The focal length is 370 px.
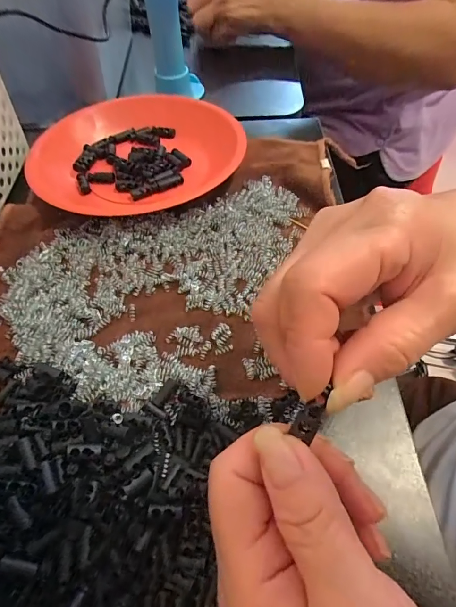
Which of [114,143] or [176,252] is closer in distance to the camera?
[176,252]

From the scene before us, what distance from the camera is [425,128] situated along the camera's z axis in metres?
0.674

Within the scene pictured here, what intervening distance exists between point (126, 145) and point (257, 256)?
0.206 meters

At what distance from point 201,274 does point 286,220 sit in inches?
3.56

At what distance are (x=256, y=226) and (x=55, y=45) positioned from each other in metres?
0.315

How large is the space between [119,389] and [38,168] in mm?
224

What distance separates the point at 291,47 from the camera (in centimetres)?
53.3

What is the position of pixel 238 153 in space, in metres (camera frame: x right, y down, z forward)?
(0.009, -0.134, 0.331)

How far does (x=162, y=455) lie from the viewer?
0.215 m

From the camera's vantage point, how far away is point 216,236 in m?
0.308

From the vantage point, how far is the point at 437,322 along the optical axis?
0.139m

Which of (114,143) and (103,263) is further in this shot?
(114,143)

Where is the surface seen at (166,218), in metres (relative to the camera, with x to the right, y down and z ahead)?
(-0.051, -0.071, 0.311)

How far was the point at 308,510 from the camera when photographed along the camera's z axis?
117mm

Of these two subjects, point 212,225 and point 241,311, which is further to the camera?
point 212,225

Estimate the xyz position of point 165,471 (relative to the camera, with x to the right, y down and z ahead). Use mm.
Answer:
(-36, 96, 212)

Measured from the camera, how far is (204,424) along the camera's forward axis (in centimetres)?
22.3

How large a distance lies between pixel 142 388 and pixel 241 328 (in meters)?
0.079

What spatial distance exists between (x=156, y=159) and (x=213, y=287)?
0.165 meters

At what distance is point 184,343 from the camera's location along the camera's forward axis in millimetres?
256

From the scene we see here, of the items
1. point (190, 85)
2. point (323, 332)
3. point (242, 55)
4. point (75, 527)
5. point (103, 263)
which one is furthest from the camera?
point (242, 55)

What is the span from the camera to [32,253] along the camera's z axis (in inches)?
11.91

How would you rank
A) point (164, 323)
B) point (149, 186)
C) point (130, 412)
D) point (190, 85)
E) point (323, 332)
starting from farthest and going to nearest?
point (190, 85) → point (149, 186) → point (164, 323) → point (130, 412) → point (323, 332)
